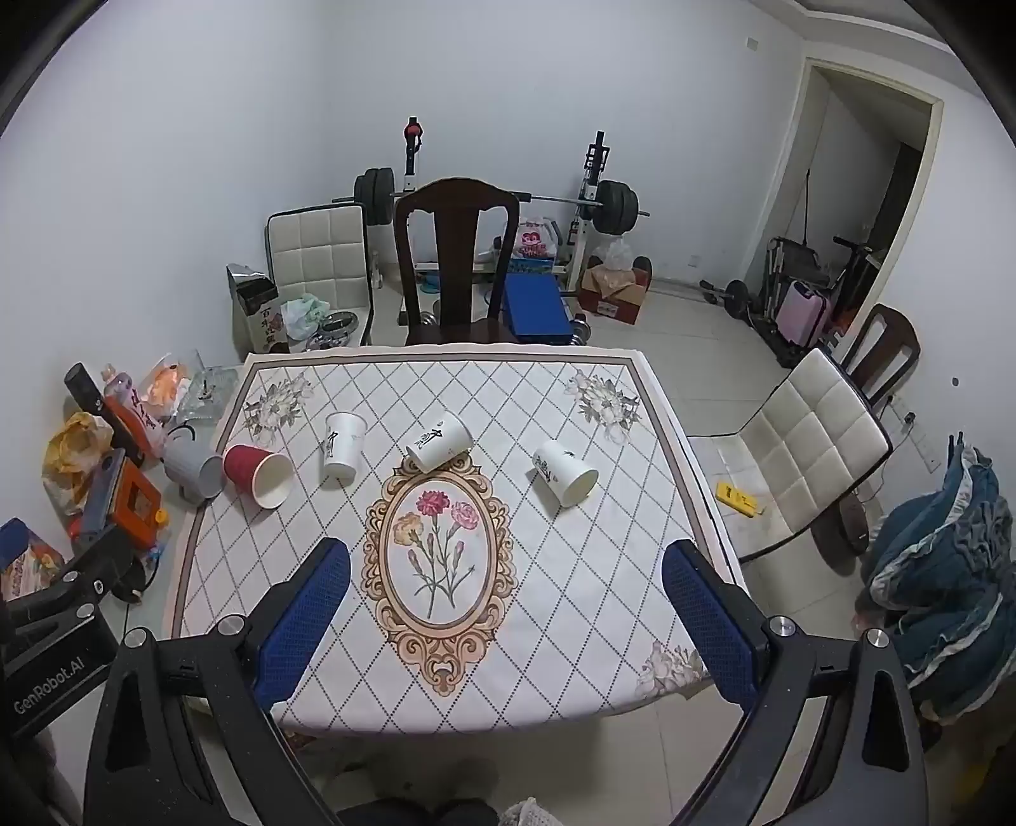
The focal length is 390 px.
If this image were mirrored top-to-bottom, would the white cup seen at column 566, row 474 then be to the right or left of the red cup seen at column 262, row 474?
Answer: Right
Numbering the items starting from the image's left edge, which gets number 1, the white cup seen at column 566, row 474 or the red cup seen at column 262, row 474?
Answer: The red cup
